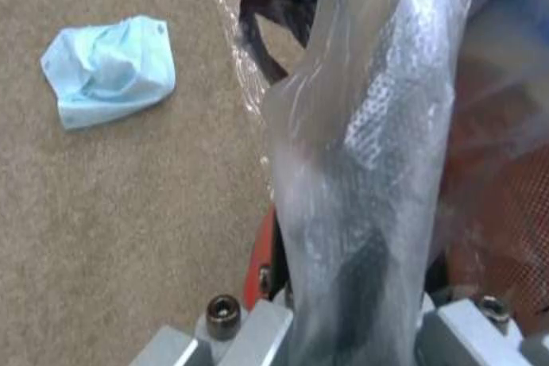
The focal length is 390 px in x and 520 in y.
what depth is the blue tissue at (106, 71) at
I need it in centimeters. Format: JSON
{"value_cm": 35.7}

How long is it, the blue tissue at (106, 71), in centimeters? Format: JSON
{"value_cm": 12.0}

